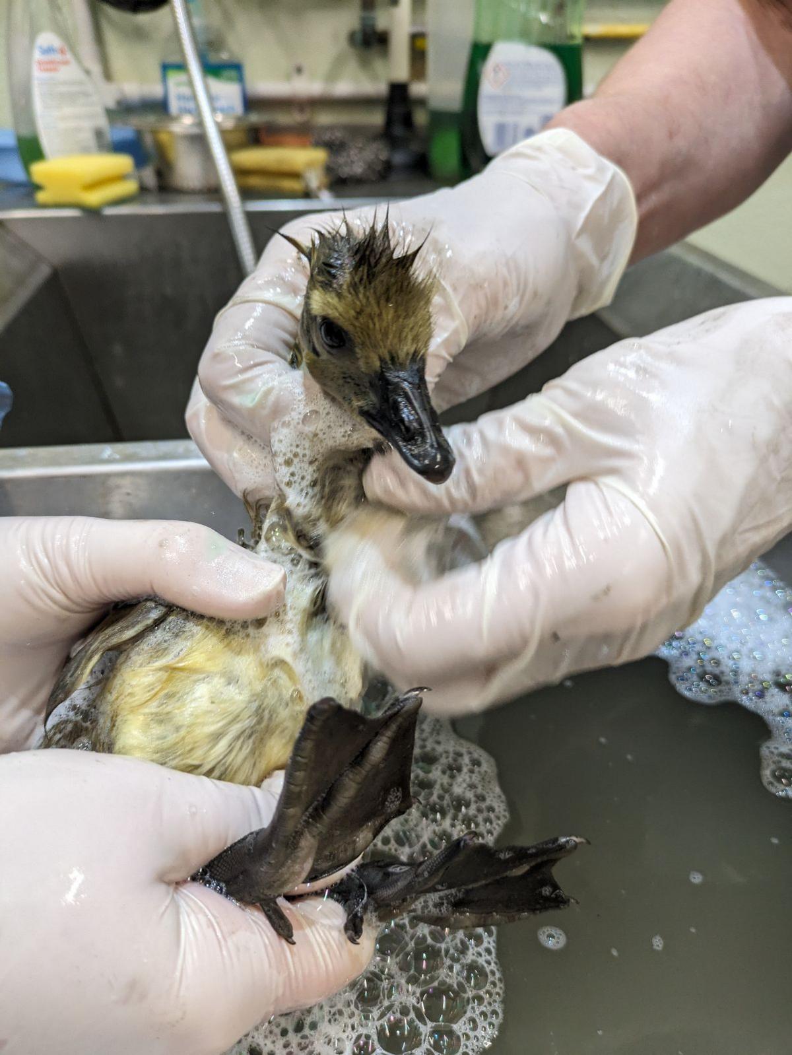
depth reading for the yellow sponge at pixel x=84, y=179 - 98.4 cm.
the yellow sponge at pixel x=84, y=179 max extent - 11.0 cm.
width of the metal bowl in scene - 12.0 cm.
